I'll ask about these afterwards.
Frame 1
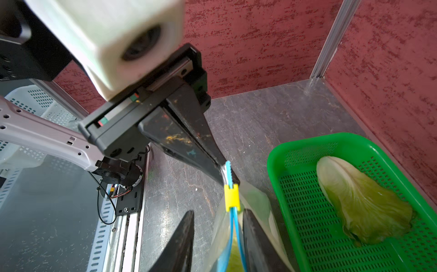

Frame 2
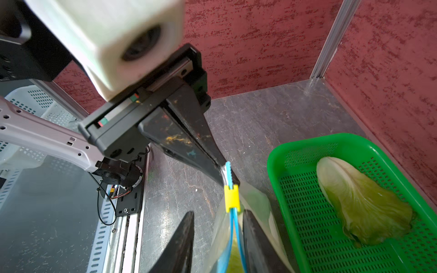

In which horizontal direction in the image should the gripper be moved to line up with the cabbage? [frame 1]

Right

